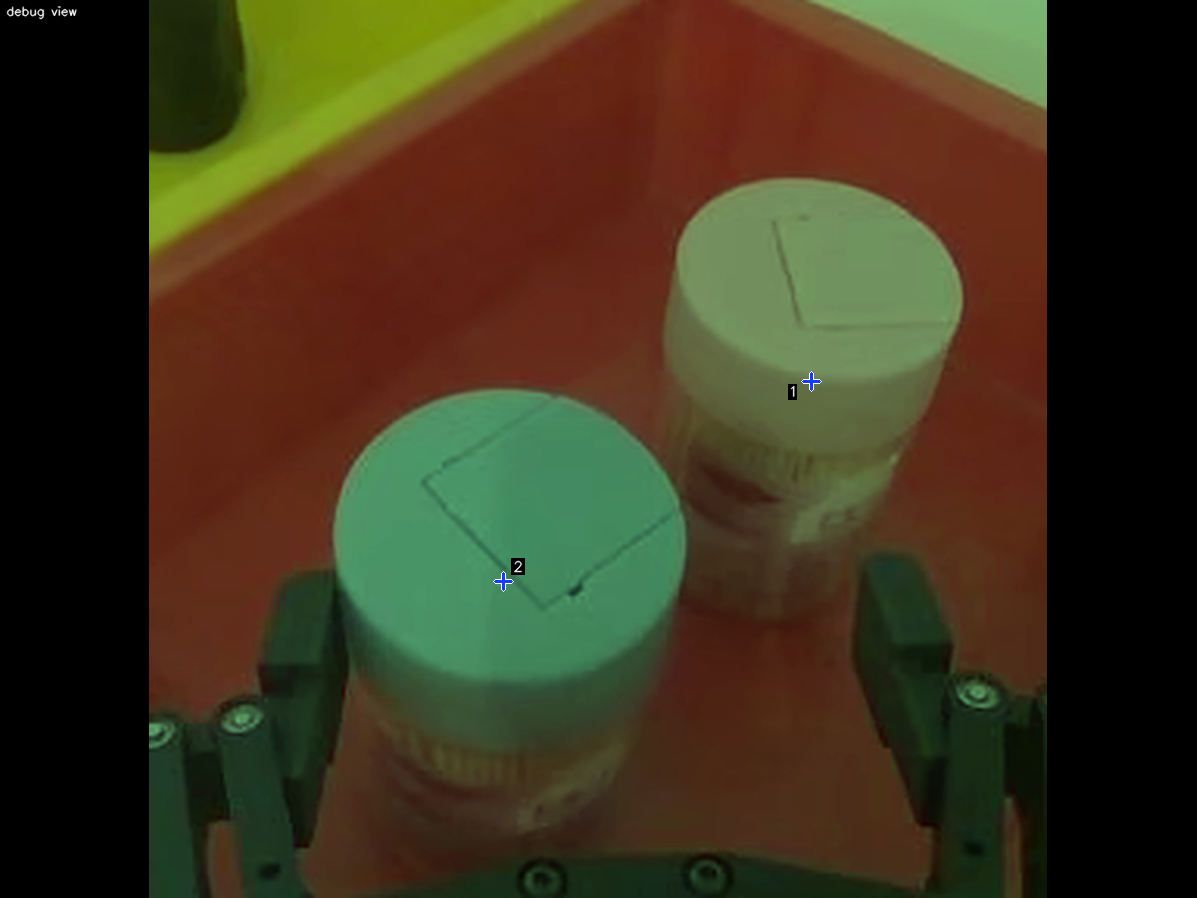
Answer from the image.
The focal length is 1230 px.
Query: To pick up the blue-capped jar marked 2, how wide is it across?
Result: 0.048 m.
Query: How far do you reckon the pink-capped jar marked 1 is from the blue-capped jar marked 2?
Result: 0.064 m.
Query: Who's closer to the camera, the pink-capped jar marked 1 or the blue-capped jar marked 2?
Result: The blue-capped jar.
